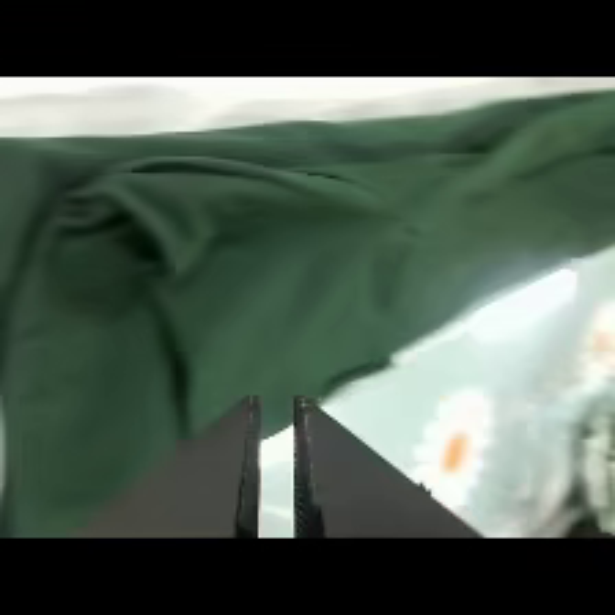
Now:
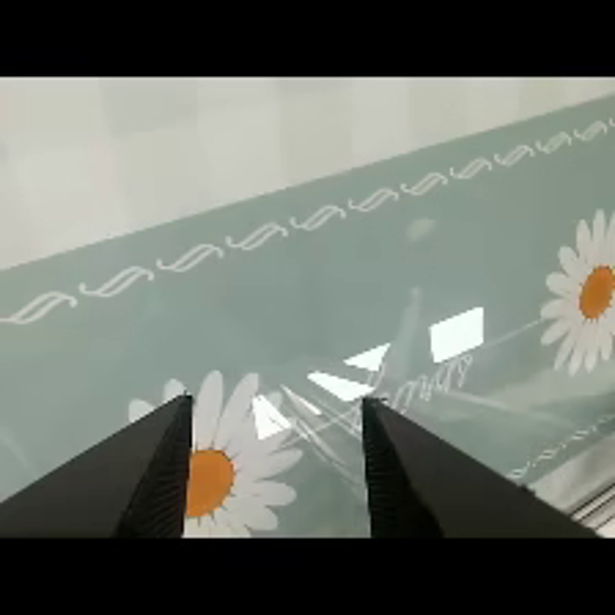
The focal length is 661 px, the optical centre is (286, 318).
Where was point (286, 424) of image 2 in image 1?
out of view
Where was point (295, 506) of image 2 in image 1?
out of view
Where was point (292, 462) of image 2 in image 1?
out of view
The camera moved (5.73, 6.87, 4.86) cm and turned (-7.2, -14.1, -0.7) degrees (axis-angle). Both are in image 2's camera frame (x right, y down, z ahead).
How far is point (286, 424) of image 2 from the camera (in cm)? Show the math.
Match in image 1: out of view, so can't triangulate
Depth ≈ 34.3 cm
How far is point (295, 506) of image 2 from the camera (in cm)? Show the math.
Match in image 1: out of view, so can't triangulate
Depth ≈ 36.2 cm
